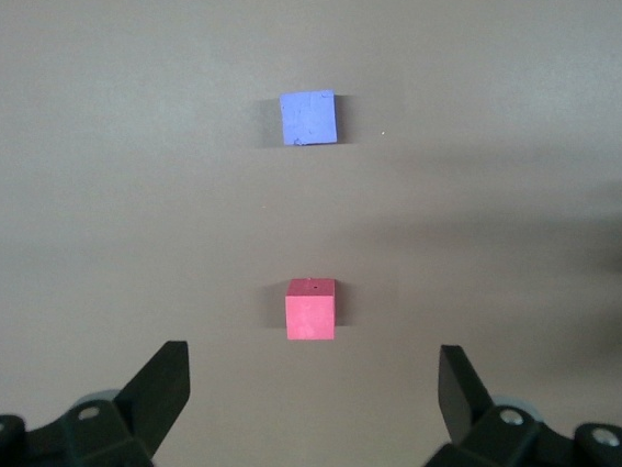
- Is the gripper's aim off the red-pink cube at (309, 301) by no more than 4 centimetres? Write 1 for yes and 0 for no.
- 0
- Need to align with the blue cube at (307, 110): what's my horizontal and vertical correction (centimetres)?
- 2.9 centimetres left, then 14.5 centimetres up
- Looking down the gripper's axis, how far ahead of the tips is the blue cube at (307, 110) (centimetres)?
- 33.5 centimetres
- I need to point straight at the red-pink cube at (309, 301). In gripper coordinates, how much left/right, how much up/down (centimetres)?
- 3.0 centimetres left, then 8.6 centimetres down
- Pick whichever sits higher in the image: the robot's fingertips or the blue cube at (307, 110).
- the blue cube at (307, 110)
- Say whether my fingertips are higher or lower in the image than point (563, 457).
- higher
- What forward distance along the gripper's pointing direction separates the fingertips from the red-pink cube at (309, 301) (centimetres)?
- 36.0 centimetres
